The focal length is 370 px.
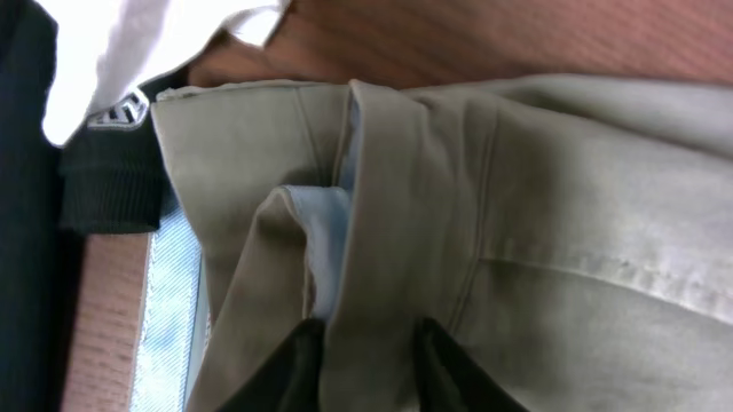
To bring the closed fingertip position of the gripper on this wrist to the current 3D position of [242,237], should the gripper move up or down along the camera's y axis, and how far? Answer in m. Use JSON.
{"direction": "up", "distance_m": 0.025}

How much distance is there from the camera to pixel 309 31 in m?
0.124

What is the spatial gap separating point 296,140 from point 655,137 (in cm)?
13.4

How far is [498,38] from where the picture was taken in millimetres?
137

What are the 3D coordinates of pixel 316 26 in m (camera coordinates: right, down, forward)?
(-0.018, -0.061, 0.125)

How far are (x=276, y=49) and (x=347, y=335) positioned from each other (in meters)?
0.093

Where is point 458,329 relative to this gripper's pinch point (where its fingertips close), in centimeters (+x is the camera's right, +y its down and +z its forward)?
(3.1, 0.7, 2.9)

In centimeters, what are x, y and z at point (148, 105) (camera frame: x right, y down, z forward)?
(-6.1, -2.8, 10.2)

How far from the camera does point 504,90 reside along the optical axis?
13.2cm

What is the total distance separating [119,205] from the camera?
0.102 m

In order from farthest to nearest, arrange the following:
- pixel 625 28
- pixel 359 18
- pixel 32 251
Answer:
1. pixel 625 28
2. pixel 359 18
3. pixel 32 251

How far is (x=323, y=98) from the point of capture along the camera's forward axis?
0.382ft

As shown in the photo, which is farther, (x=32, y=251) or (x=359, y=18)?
(x=359, y=18)

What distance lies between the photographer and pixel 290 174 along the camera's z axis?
113 millimetres

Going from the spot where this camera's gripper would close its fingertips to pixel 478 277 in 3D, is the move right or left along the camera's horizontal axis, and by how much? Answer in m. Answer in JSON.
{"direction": "right", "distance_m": 0.038}

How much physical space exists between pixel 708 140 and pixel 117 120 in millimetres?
206

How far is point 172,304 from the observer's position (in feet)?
0.371

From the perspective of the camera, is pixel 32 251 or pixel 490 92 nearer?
pixel 32 251

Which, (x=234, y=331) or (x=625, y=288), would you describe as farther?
(x=625, y=288)

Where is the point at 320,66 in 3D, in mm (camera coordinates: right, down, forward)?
(-17, -47, 125)

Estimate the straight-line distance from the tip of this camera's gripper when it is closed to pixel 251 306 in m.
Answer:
0.034

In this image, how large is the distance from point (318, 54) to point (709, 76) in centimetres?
16.2

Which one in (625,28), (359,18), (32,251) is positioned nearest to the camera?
(32,251)

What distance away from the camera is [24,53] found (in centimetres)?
9.1

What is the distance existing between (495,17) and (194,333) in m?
0.151

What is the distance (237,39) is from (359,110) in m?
0.047

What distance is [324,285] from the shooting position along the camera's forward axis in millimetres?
93
